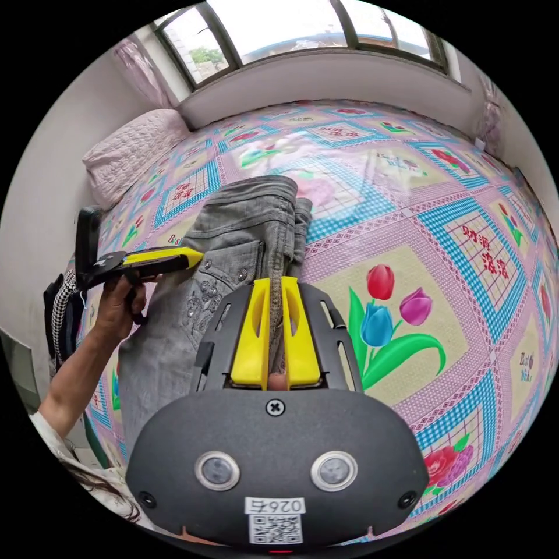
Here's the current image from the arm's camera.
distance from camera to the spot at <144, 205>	47.5cm
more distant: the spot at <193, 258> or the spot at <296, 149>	the spot at <296, 149>
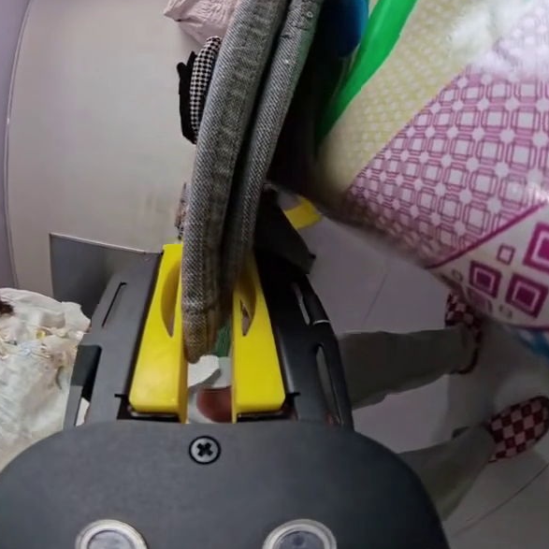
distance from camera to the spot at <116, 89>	147.5cm
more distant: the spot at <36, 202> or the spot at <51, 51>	the spot at <36, 202>
